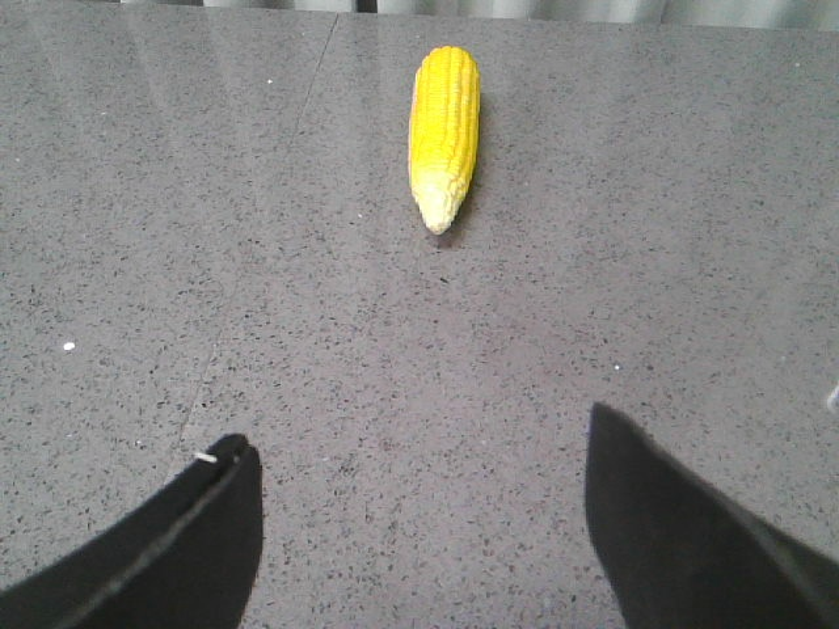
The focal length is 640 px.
What's the fingertip-to-target distance if the target is the corn?
(A) 56.3 cm
(B) 33.5 cm
(C) 19.9 cm
(D) 94.7 cm
=> B
